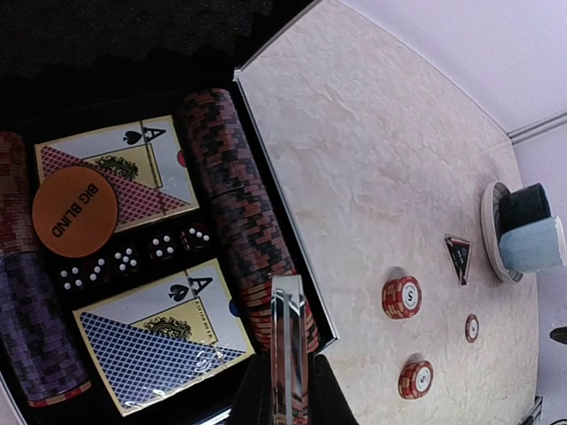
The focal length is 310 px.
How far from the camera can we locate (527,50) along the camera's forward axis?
439 millimetres

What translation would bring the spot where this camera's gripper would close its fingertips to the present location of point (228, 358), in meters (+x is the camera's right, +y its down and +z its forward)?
(-0.034, 0.034, 0.074)

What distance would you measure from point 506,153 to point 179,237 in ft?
2.538

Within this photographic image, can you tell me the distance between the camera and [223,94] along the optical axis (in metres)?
0.191

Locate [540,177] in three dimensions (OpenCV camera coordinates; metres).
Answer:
(0.716, -0.100, 0.666)

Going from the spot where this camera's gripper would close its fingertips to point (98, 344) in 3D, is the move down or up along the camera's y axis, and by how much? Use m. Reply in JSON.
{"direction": "down", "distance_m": 0.018}

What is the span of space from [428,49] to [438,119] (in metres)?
0.174

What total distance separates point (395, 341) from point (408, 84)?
35.7cm

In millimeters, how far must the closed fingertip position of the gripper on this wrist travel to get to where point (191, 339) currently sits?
88

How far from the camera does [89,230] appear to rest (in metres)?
0.141

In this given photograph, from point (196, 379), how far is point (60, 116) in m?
0.168

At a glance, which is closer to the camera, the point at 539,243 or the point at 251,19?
the point at 251,19

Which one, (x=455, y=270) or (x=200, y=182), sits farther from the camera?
(x=455, y=270)

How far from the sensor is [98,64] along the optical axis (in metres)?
0.147

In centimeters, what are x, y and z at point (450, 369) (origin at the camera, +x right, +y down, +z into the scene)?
(20.5, 19.3, 31.6)

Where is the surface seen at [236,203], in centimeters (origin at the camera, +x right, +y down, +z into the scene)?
(-2.8, -0.6, 17.9)

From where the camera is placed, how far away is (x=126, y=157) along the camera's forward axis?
0.544 ft

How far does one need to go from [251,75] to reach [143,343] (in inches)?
9.10

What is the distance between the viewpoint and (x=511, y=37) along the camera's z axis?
1.382 ft

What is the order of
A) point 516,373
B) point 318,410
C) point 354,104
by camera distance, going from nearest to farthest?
point 318,410 < point 354,104 < point 516,373

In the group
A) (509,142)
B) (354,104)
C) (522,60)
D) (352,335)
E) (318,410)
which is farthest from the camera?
(509,142)

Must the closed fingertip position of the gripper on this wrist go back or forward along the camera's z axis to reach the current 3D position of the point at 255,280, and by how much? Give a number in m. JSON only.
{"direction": "forward", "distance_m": 0.083}

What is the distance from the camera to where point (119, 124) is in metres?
0.168

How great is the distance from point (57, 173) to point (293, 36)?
0.279 metres

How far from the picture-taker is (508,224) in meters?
0.451

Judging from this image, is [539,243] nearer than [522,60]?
Yes

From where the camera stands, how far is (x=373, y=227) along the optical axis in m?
0.296
